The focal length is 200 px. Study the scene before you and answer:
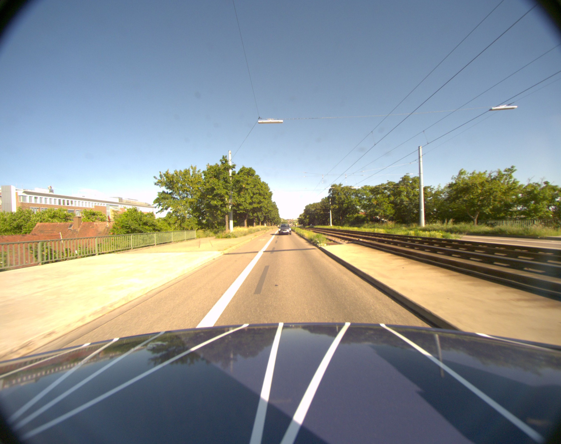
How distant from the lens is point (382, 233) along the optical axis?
19.8 metres

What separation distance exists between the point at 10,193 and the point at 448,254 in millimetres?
115134

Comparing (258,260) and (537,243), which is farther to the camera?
(537,243)

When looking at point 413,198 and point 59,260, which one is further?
point 413,198

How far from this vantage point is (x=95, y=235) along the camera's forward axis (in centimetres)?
2814

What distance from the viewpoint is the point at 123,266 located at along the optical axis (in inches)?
309

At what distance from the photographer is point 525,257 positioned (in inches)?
284

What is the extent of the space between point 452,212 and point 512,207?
6.80 m

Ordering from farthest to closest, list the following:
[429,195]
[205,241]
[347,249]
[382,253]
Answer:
1. [429,195]
2. [205,241]
3. [347,249]
4. [382,253]

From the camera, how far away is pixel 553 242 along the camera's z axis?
1239 cm

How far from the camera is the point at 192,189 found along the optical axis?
28660 millimetres

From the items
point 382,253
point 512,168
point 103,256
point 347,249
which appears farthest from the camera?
point 512,168

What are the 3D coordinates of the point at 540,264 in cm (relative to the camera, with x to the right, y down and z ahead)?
(752, 117, 573)

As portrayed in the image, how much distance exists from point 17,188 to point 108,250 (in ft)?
318

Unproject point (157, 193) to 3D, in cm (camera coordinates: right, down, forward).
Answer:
(-1764, -434, 2805)

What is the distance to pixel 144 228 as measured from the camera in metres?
15.0

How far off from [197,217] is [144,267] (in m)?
22.9

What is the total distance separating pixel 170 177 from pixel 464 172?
4076 centimetres

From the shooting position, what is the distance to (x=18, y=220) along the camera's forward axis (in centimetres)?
4038

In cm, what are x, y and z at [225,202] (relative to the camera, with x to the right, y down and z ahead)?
(-633, -241, 2235)

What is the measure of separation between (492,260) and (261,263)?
27.1 feet

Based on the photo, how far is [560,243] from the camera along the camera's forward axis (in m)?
11.6

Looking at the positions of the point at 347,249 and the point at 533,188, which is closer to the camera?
the point at 347,249
